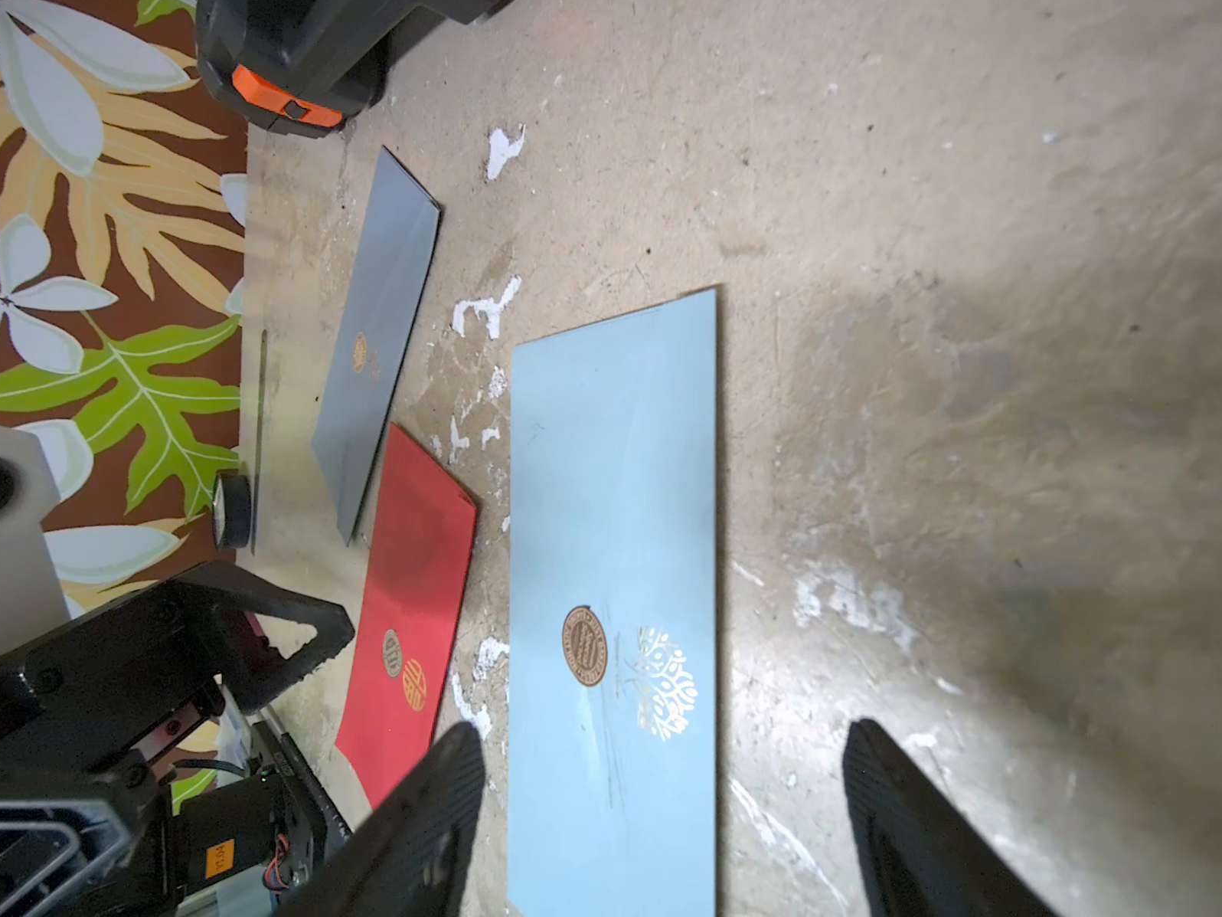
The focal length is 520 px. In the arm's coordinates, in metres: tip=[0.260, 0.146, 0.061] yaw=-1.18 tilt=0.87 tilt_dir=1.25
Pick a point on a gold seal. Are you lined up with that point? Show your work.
Gold seal: at (414, 682)
Where the gripper would land, going straight down: (799, 674)
Gap right in the image ≈ -0.227 m
Gap up in the image ≈ -0.054 m
Image right, in the arm's axes = (cos(yaw), sin(yaw)) = (cos(-1.18), sin(-1.18)) = (0.381, -0.925)
Image up, in the arm's axes = (-sin(yaw), cos(yaw)) = (0.925, 0.381)
Move = gap right · image right + gap up · image up = -0.227 · (0.381, -0.925) + (-0.054) · (0.925, 0.381) = (-0.136, 0.189) m
Goal = tip + move = (0.260, 0.146) + (-0.136, 0.189) = (0.124, 0.335) m
Length of the move = √((-0.136)² + 0.189²) = 0.233 m
Lined up (within 0.02 m)? 0.233 ≥ 0.02, so no
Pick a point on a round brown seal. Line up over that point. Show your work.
Round brown seal: at (583, 637)
Where the gripper would land, going straight down: (799, 674)
Gap right in the image ≈ -0.087 m
Gap up in the image ≈ -0.006 m, ignoring height (the point only appears above the landing spot because of the viewpoint)
Image right, in the arm's axes = (cos(yaw), sin(yaw)) = (cos(-1.18), sin(-1.18)) = (0.381, -0.925)
Image up, in the arm's axes = (-sin(yaw), cos(yaw)) = (0.925, 0.381)
Move = gap right · image right + gap up · image up = -0.087 · (0.381, -0.925) + (-0.006) · (0.925, 0.381) = (-0.039, 0.078) m
Goal = tip + move = (0.260, 0.146) + (-0.039, 0.078) = (0.221, 0.224) m
Length of the move = √((-0.039)² + 0.078²) = 0.087 m
Lined up before the move (within 0.02 m)? 0.087 ≥ 0.02, so no
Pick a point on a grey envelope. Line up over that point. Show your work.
Grey envelope: at (399, 229)
Where the gripper would land, going straight down: (799, 674)
Gap right in the image ≈ -0.246 m
Gap up in the image ≈ 0.186 m
Image right, in the arm's axes = (cos(yaw), sin(yaw)) = (cos(-1.18), sin(-1.18)) = (0.381, -0.925)
Image up, in the arm's axes = (-sin(yaw), cos(yaw)) = (0.925, 0.381)
Move = gap right · image right + gap up · image up = -0.246 · (0.381, -0.925) + 0.186 · (0.925, 0.381) = (0.078, 0.298) m
Goal = tip + move = (0.260, 0.146) + (0.078, 0.298) = (0.338, 0.444) m
Length of the move = √(0.078² + 0.298²) = 0.308 m
Lined up before the move (within 0.02 m)? 0.308 ≥ 0.02, so no
